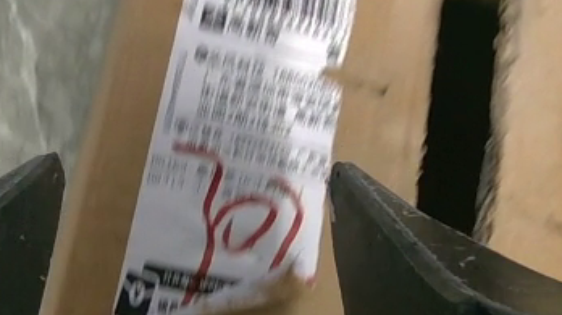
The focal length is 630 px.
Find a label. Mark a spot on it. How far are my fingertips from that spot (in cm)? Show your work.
Where the fingertips would meet: at (194, 174), depth ≈ 14.9 cm
Label: at (230, 209), depth ≈ 16.7 cm
Ahead = object depth - fingertip depth = 16.7 - 14.9 = 1.8 cm
Right of the fingertips ≈ 0.9 cm
Down from the fingertips ≈ 1.1 cm
Straight-line distance = sqrt(ahead^2 + right^2 + down^2) = sqrt(1.8^2 + 0.9^2 + 1.1^2) = 2.3 cm
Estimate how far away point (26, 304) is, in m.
0.124
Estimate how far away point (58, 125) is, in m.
0.345
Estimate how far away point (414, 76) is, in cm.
18.7
